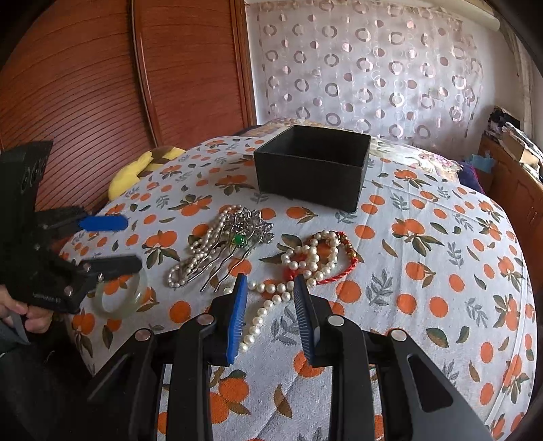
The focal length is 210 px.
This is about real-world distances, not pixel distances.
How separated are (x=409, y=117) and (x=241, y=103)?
5.014ft

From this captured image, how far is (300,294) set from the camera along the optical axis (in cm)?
10.2

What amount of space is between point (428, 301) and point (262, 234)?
165 mm

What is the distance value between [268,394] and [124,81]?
1.04 meters

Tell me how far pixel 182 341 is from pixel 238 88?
1.45 m

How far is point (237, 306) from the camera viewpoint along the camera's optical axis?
8.9cm

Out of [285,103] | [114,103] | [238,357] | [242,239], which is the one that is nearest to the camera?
[238,357]

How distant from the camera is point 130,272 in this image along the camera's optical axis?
0.14 meters

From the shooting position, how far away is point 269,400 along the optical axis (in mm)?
99

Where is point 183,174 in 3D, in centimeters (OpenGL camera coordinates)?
(-15.7, 9.9, -34.4)

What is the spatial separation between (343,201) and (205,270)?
15.9 centimetres

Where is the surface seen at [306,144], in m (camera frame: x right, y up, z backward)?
(0.057, 0.135, -0.312)

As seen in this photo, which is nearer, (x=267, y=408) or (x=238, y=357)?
(x=267, y=408)

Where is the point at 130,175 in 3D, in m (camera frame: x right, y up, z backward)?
(-0.399, 0.152, -0.487)

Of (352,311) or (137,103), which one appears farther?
(137,103)

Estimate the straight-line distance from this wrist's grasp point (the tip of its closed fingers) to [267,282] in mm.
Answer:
40

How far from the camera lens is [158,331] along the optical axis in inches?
5.44

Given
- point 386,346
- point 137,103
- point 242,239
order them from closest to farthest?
point 386,346
point 242,239
point 137,103

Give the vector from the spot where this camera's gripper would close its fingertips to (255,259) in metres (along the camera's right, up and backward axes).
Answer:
(-0.015, 0.009, -0.059)

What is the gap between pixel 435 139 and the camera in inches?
54.75

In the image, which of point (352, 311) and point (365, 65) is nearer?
point (352, 311)

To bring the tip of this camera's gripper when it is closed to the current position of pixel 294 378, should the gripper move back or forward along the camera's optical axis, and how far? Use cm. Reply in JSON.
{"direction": "back", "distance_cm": 2.0}

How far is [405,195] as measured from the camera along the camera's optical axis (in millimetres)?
240

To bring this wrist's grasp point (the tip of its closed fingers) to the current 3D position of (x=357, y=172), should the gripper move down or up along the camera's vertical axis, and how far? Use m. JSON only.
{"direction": "up", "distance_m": 0.092}

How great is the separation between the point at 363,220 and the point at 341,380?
19.1 centimetres

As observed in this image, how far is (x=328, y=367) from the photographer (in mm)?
112

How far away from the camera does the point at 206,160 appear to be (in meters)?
0.38
